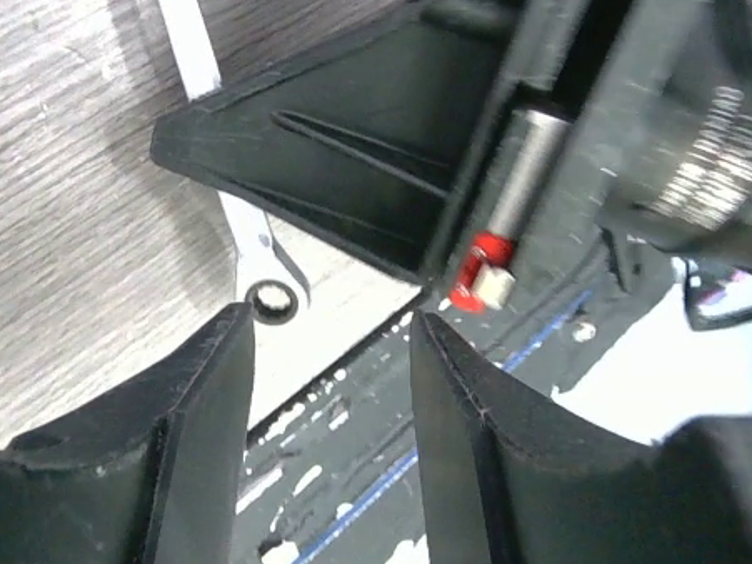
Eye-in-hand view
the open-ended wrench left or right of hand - Left.
